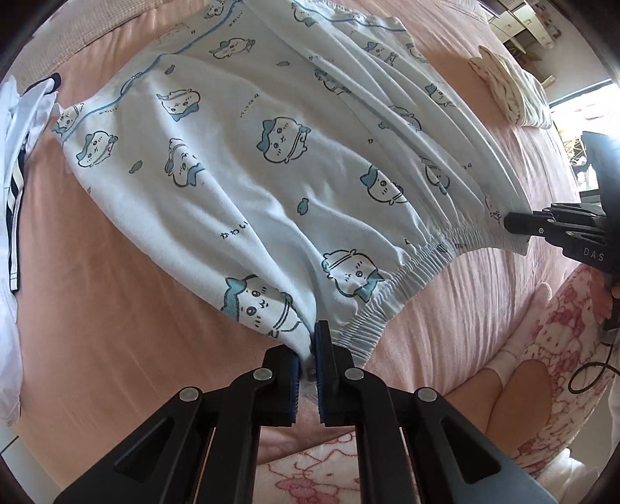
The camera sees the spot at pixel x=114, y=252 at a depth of 0.143 m.
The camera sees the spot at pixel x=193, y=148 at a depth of 0.128 m.
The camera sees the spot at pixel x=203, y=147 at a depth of 0.130 m.
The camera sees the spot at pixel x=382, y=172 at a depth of 0.152 m.
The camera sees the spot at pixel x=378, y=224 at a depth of 0.151 m.
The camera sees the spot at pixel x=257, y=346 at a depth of 0.167 m.
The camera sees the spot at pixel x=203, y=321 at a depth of 0.160 m.
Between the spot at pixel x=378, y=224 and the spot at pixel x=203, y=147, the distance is 0.126 m.
